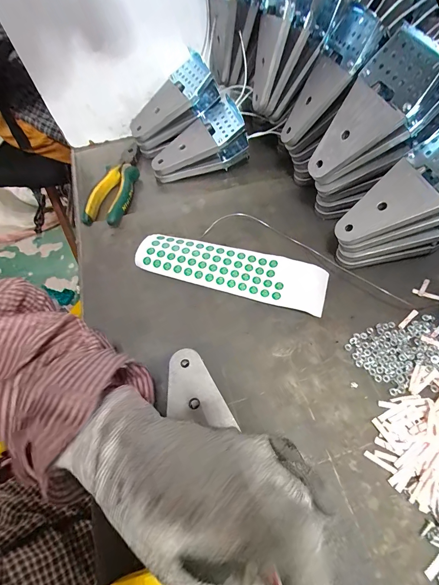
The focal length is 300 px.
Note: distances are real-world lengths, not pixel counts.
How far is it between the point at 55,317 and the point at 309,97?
1.151ft

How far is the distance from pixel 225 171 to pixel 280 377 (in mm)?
298

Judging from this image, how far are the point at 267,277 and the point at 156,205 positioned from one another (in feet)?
0.64

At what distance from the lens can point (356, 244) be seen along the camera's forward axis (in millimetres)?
308

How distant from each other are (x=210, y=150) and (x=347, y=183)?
0.610ft

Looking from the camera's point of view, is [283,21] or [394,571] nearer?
[394,571]

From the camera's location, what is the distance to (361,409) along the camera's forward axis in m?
0.27

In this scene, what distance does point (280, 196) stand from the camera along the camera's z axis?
40.1 cm

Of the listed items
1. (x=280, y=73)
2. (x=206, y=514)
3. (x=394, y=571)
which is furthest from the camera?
(x=280, y=73)

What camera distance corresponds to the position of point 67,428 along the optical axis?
0.567ft

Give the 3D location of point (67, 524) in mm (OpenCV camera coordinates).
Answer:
(-185, 283, 370)

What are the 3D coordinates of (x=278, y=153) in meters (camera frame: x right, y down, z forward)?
(0.091, -0.214, 0.453)

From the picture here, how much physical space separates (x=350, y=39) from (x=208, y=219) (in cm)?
23.9

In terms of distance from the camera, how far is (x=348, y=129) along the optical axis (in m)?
0.30

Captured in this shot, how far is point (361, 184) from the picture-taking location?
33.3 cm

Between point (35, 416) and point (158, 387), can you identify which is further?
point (158, 387)

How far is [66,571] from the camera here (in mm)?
330

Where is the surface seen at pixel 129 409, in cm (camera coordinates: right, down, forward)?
(-5.9, 7.8, 19.9)

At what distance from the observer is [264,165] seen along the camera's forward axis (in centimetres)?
44.6

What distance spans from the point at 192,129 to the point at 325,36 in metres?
0.19

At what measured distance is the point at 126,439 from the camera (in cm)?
18.2

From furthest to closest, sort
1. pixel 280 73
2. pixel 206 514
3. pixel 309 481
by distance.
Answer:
pixel 280 73
pixel 309 481
pixel 206 514

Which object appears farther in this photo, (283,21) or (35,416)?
(283,21)
